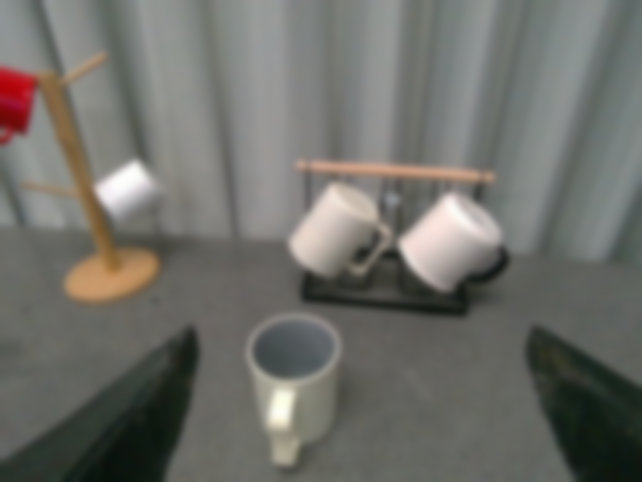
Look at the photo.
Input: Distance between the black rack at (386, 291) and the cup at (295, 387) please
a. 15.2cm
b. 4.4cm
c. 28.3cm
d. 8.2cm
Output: c.
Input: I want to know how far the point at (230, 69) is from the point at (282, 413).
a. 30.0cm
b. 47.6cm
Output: b.
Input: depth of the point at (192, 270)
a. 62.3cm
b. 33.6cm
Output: a.
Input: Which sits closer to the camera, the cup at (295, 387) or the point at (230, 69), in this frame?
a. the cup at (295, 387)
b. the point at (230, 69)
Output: a.
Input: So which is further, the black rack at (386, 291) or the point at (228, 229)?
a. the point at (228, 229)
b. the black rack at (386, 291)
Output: a.
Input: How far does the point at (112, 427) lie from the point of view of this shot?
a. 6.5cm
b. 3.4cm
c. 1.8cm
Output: a.
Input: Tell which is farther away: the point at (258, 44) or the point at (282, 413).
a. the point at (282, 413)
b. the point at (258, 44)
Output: b.
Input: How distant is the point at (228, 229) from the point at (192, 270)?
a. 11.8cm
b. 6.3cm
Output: a.
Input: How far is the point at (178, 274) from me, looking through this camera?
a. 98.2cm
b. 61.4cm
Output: b.
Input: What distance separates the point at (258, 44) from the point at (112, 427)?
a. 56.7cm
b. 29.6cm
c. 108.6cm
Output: a.
